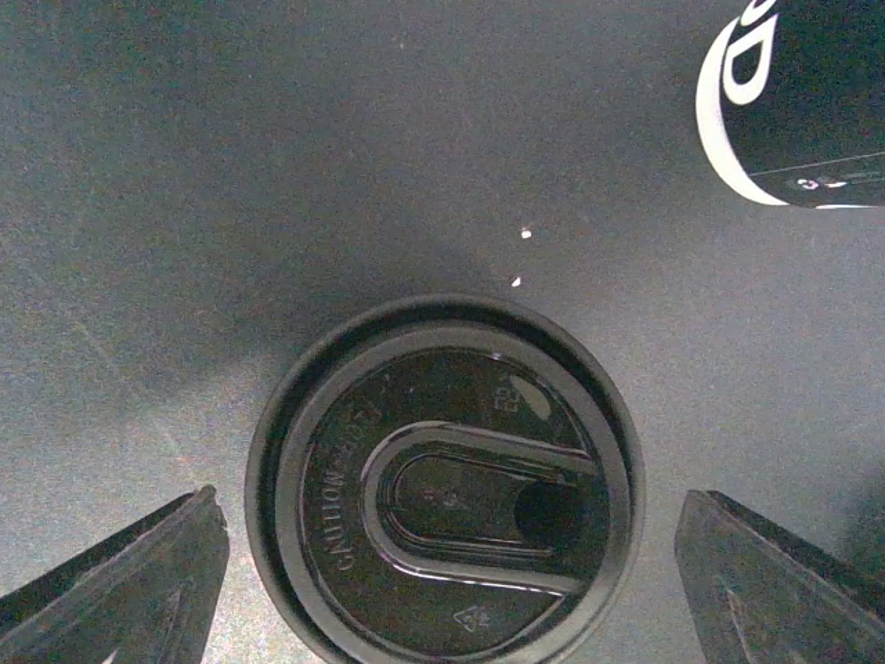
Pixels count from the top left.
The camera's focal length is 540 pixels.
forward distance from the jaw tips along the tool axis to the black lid located at (444, 477)	14 millimeters.
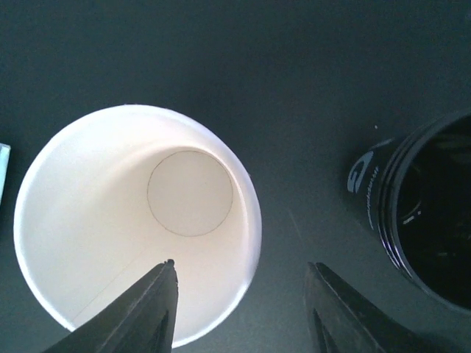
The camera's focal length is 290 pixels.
forward distance from the jaw tips along the tool axis to the cup located at (135, 187)	89 millimeters.
